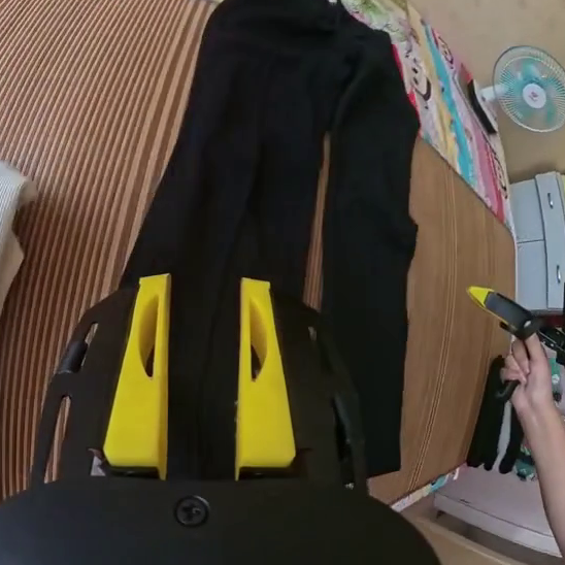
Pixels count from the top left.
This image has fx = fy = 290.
### Of pixel (329, 208) and the bed at (46, 59), which has the smaller depth? Use a full sentence.
Of pixel (329, 208) and the bed at (46, 59), nearest the camera position is the bed at (46, 59).

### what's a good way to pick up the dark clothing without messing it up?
pinch it gently by an edge and lift slowly so it doesn't bunch up.

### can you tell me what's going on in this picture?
a gripper with yellow fingers is held over a black garment laid out on a brown striped mat, with a fan, some drawers and a hand holding another yellow-tipped gripper off to the right.

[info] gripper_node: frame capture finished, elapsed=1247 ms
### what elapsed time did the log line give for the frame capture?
it gave 1247 ms.

